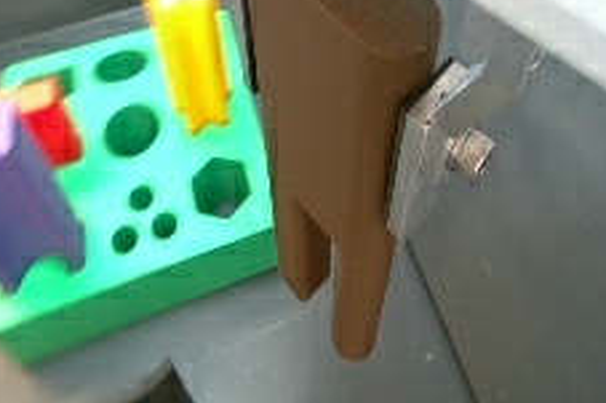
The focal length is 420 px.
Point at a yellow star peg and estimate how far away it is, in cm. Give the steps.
Location: (182, 4)
Endpoints: (159, 48), (220, 41)
Size in the image = sqrt((220 - 159)**2 + (48 - 41)**2) = 61 px
Real size ~ 4.8 cm
Distance from the camera = focal length * real size / size in the image = 420 * 4.8 / 61 = 33.0 cm
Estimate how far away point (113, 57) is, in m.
0.43
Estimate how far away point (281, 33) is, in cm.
12.4
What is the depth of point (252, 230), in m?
0.34
